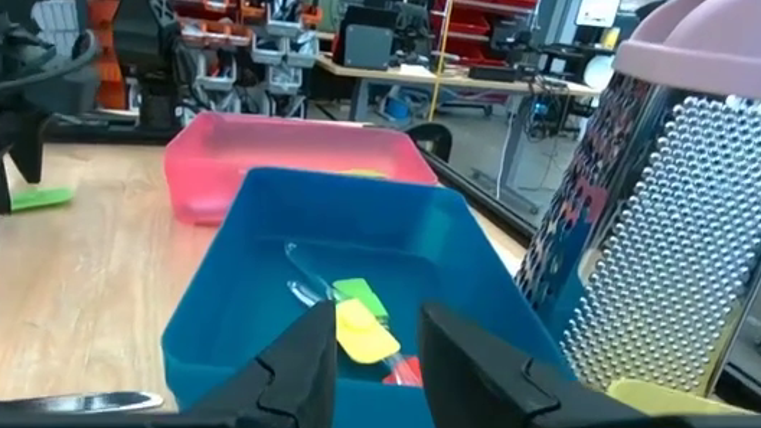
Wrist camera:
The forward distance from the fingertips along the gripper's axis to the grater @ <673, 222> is 4.4 inches.
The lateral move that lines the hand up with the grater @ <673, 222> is 6.0 inches right.
